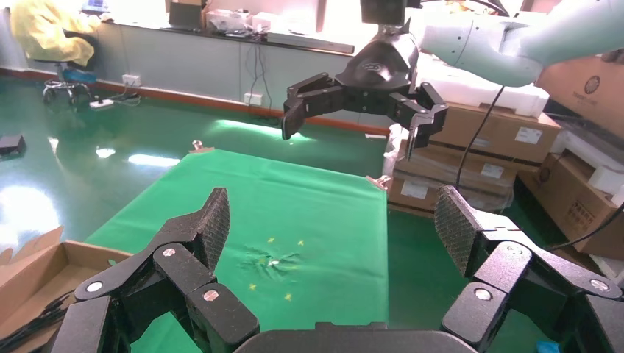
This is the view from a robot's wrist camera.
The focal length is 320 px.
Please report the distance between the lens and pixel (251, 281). 56.1 centimeters.
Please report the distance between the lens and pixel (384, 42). 35.2 centimeters.
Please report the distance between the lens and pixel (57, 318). 47.1 centimeters.
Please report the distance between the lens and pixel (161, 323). 45.6 centimeters.
